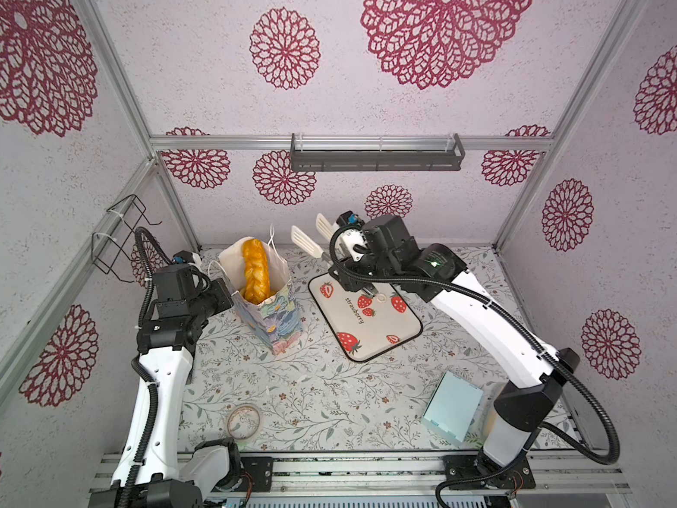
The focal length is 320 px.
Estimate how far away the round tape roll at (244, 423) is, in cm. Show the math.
Real span ≈ 8.7 cm
Endpoints: (227, 423), (260, 423)
Apparent span = 260 − 227 = 33 px
Distance = focal length × real span ÷ apparent span = 320 × 8.7 ÷ 33 = 84.4 cm
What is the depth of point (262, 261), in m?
0.854
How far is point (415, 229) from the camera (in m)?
1.241
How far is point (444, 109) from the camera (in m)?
0.894
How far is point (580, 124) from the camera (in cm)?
87.7
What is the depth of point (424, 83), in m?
0.843
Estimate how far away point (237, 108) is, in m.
0.883
